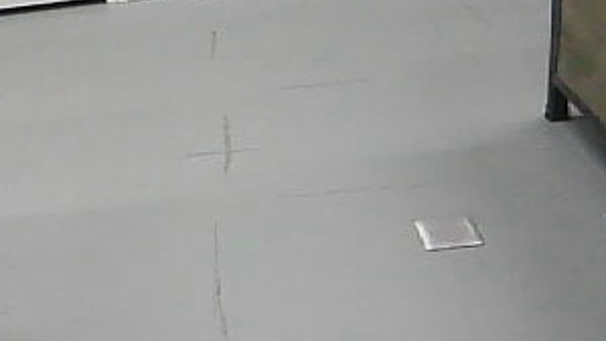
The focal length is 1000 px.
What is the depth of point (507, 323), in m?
1.73
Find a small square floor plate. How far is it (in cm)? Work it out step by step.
Position in the image: (440, 232)
Edge pixels: (419, 236), (479, 231)
Size in pixels = √((479 − 419)² + (236 − 231)²) = 60 px
Actual size ≈ 11.9 cm
Depth = focal length × actual size / size in pixels = 1000 × 11.9 / 60 = 198.3 cm
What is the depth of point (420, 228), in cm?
205.6
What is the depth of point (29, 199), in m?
2.41
